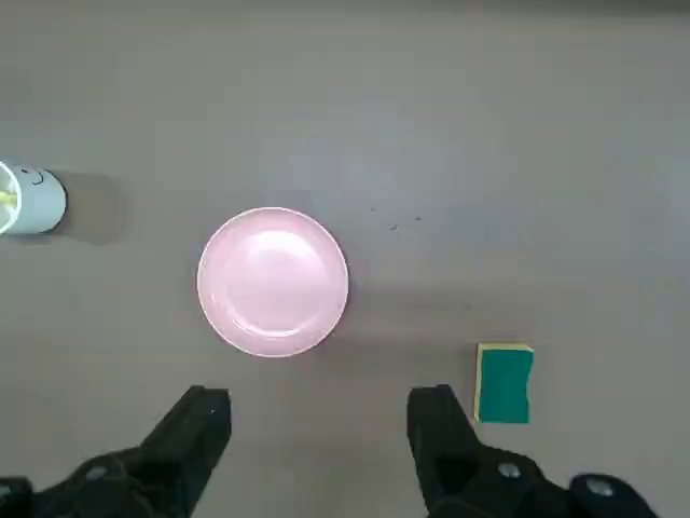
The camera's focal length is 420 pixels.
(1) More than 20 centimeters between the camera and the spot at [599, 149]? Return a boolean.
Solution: true
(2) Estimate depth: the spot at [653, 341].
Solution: 56.3 centimeters
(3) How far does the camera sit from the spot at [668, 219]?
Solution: 54.8 centimeters
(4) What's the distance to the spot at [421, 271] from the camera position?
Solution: 56.3 centimeters
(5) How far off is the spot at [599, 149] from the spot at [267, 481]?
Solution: 64.5 centimeters
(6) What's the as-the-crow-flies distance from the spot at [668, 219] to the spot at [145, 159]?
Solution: 70.5 centimeters
